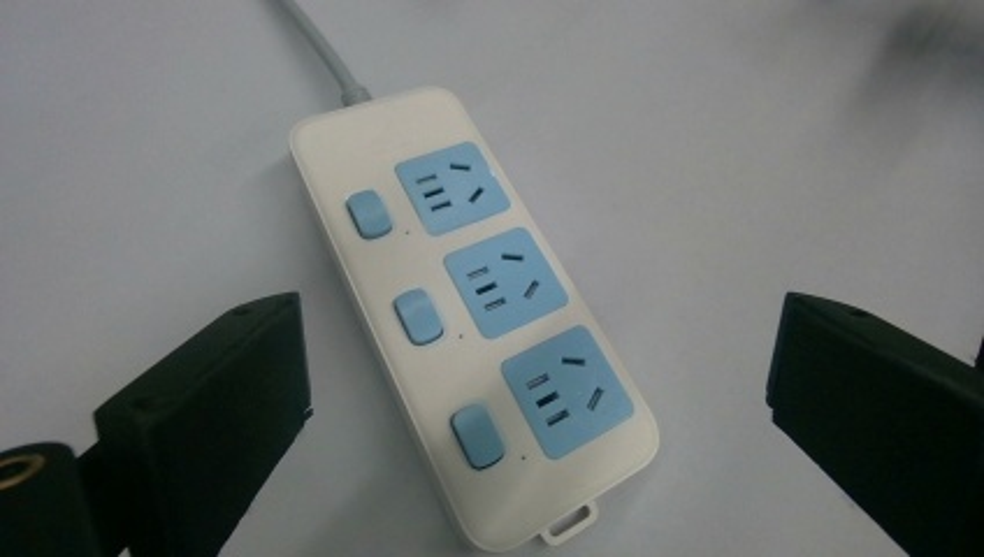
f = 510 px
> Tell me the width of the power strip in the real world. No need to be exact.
roughly 7 cm
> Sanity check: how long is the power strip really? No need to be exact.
roughly 18 cm
